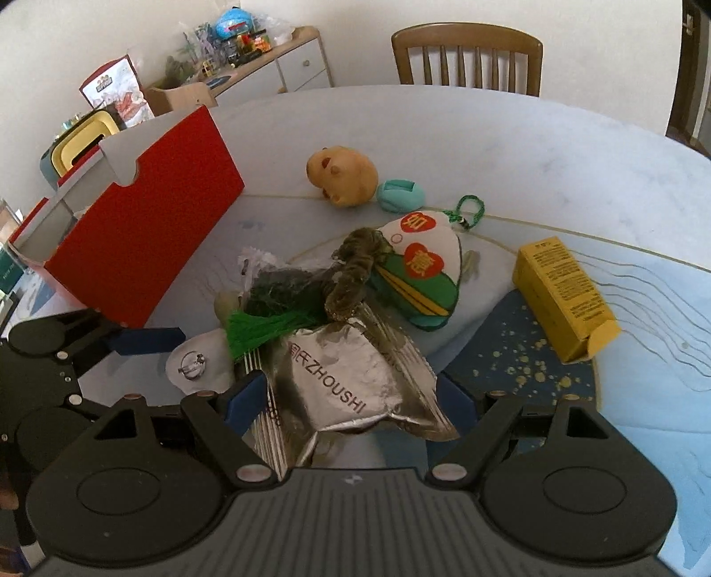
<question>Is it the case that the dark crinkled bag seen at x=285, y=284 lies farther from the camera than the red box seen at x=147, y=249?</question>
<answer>no</answer>
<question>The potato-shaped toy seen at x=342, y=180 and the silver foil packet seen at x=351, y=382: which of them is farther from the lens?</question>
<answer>the potato-shaped toy</answer>
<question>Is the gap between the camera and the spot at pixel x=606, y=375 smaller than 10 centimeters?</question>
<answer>no</answer>
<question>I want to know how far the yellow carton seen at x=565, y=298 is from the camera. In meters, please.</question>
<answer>0.154 meters</answer>
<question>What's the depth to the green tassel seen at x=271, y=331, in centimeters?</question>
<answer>16.1 centimeters</answer>
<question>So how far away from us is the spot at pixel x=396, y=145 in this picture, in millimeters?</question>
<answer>329 millimeters</answer>
